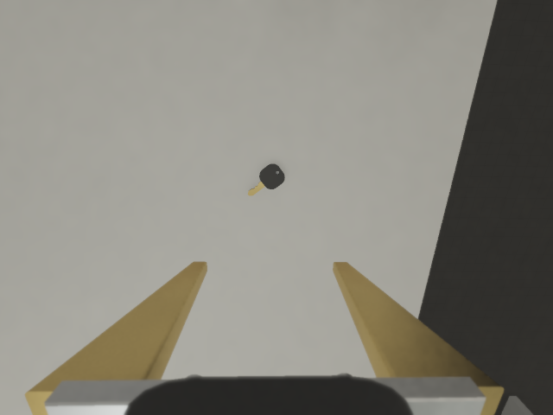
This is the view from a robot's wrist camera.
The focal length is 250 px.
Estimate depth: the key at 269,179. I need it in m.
0.280 meters
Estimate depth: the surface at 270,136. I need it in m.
0.268 meters
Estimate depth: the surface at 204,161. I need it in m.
0.274 meters
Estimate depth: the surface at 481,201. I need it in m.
1.267 meters
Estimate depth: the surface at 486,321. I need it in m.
1.517 meters
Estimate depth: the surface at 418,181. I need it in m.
0.291 meters
